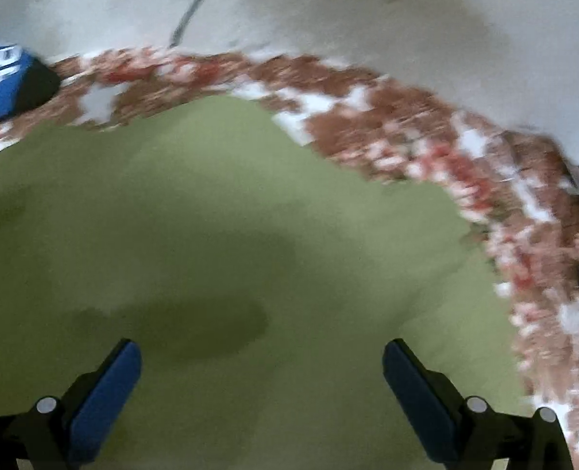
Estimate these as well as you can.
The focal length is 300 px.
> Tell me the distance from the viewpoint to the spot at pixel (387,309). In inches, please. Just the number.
9.2
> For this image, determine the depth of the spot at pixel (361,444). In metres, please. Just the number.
0.158
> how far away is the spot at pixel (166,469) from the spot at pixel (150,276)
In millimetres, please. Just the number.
140
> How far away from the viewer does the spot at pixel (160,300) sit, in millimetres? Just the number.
196
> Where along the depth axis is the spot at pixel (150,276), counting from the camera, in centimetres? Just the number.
20.5
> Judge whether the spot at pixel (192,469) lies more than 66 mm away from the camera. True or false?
true
